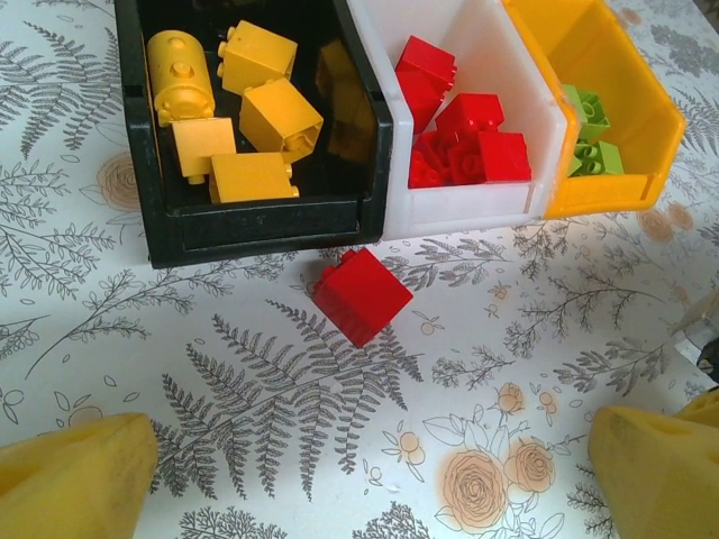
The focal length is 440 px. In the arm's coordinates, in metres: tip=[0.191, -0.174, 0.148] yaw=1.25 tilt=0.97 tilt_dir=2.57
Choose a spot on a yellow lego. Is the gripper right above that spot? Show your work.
Yellow lego: at (258, 56)
Spot straight below the gripper: (274, 466)
Error right in the image ≈ -0.034 m
Error up in the image ≈ 0.227 m
Image right, in the arm's axes = (cos(yaw), sin(yaw)) = (cos(1.25), sin(1.25)) = (0.315, 0.949)
Image up, in the arm's axes = (-sin(yaw), cos(yaw)) = (-0.949, 0.315)
Move = error right × image right + error up × image up = -0.034 × (0.315, 0.949) + 0.227 × (-0.949, 0.315) = (-0.226, 0.039) m
New position = tip + move = (0.191, -0.174) + (-0.226, 0.039) = (-0.035, -0.135) m
Length of the move = √((-0.226)² + 0.039²) = 0.229 m
Lined up (within 0.02 m)? 0.229 ≥ 0.02, so no
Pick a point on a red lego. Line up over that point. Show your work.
Red lego: at (361, 297)
Spot straight below the gripper: (274, 466)
Error right in the image ≈ 0.033 m
Error up in the image ≈ 0.078 m
Image right, in the arm's axes = (cos(yaw), sin(yaw)) = (cos(1.25), sin(1.25)) = (0.315, 0.949)
Image up, in the arm's axes = (-sin(yaw), cos(yaw)) = (-0.949, 0.315)
Move = error right × image right + error up × image up = 0.033 × (0.315, 0.949) + 0.078 × (-0.949, 0.315) = (-0.064, 0.056) m
New position = tip + move = (0.191, -0.174) + (-0.064, 0.056) = (0.127, -0.118) m
Length of the move = √((-0.064)² + 0.056²) = 0.085 m
Already lined up (within 0.02 m)? 0.085 ≥ 0.02, so no
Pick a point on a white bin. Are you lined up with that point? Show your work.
White bin: at (475, 30)
Spot straight below the gripper: (274, 466)
Error right in the image ≈ 0.110 m
Error up in the image ≈ 0.281 m
Image right, in the arm's axes = (cos(yaw), sin(yaw)) = (cos(1.25), sin(1.25)) = (0.315, 0.949)
Image up, in the arm's axes = (-sin(yaw), cos(yaw)) = (-0.949, 0.315)
Move = error right × image right + error up × image up = 0.110 × (0.315, 0.949) + 0.281 × (-0.949, 0.315) = (-0.232, 0.193) m
New position = tip + move = (0.191, -0.174) + (-0.232, 0.193) = (-0.041, 0.019) m
Length of the move = √((-0.232)² + 0.193²) = 0.302 m
Lined up (within 0.02 m)? 0.302 ≥ 0.02, so no
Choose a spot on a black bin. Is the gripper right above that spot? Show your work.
Black bin: at (338, 210)
Spot straight below the gripper: (274, 466)
Error right in the image ≈ 0.017 m
Error up in the image ≈ 0.120 m
Image right, in the arm's axes = (cos(yaw), sin(yaw)) = (cos(1.25), sin(1.25)) = (0.315, 0.949)
Image up, in the arm's axes = (-sin(yaw), cos(yaw)) = (-0.949, 0.315)
Move = error right × image right + error up × image up = 0.017 × (0.315, 0.949) + 0.120 × (-0.949, 0.315) = (-0.109, 0.054) m
New position = tip + move = (0.191, -0.174) + (-0.109, 0.054) = (0.082, -0.120) m
Length of the move = √((-0.109)² + 0.054²) = 0.122 m
Lined up (within 0.02 m)? 0.122 ≥ 0.02, so no
